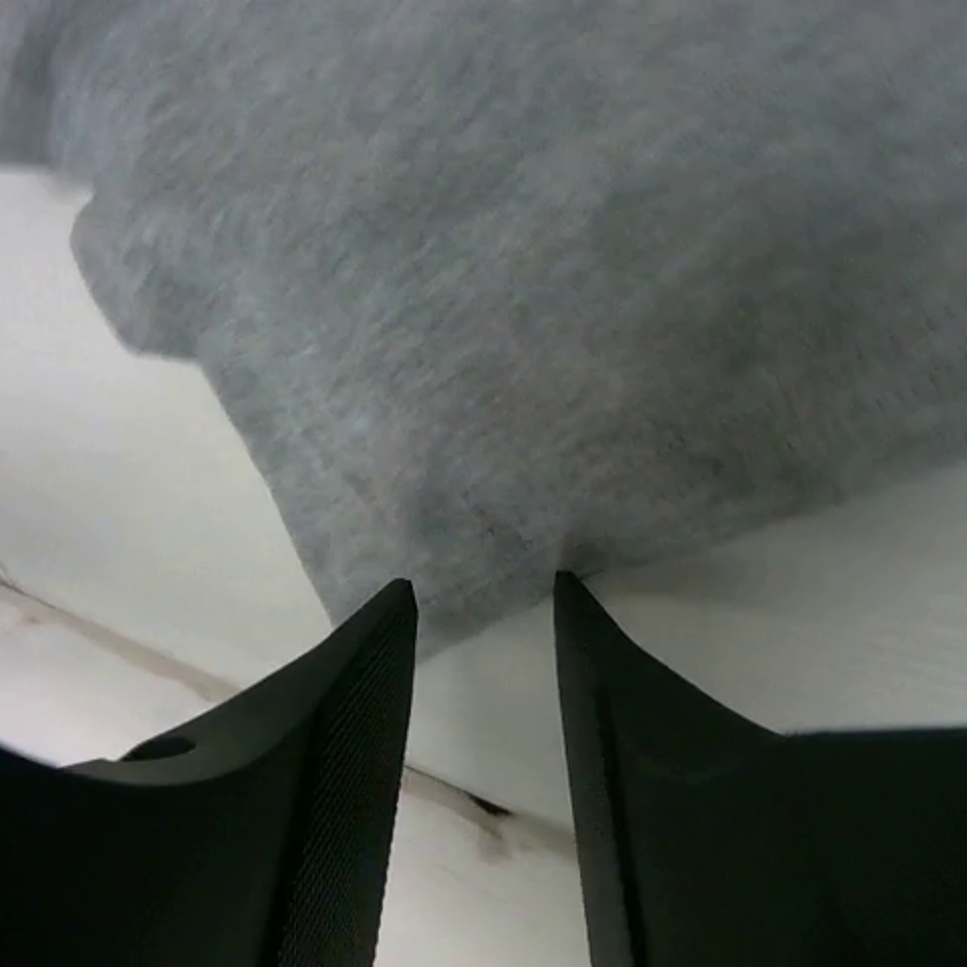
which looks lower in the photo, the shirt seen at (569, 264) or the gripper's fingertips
The gripper's fingertips.

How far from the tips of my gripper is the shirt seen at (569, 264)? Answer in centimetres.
6.1 cm.

